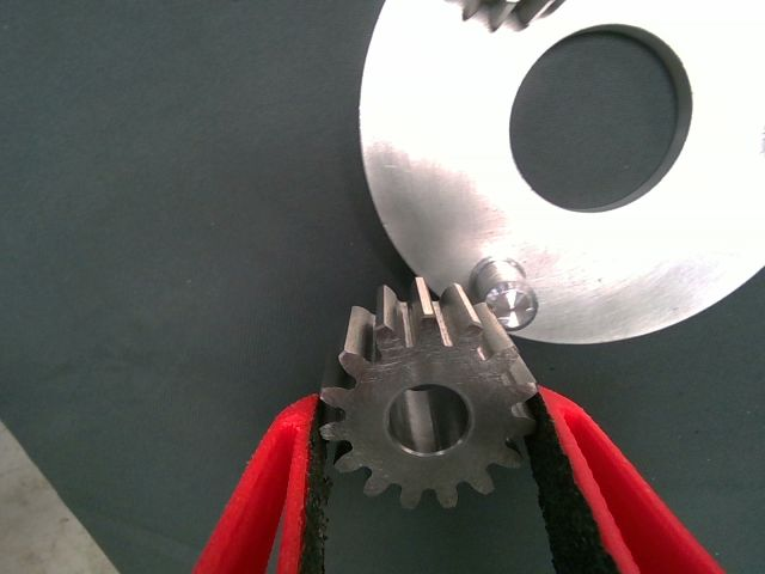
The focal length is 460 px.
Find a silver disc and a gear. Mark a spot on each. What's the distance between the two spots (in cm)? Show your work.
Silver disc: pixel (614, 274), depth ≈ 14.3 cm
Gear: pixel (432, 364), depth ≈ 8.2 cm
Gap in the image plane ≈ 6.6 cm
Depth gap = 14.3 − 8.2 = 6.1 cm
Straight-line distance = √(gap in the image plane² + depth gap²) = √(6.6² + 6.1²) = 9.0 cm
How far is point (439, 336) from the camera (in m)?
0.081
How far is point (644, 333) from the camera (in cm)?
14.7
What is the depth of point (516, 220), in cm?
14.0
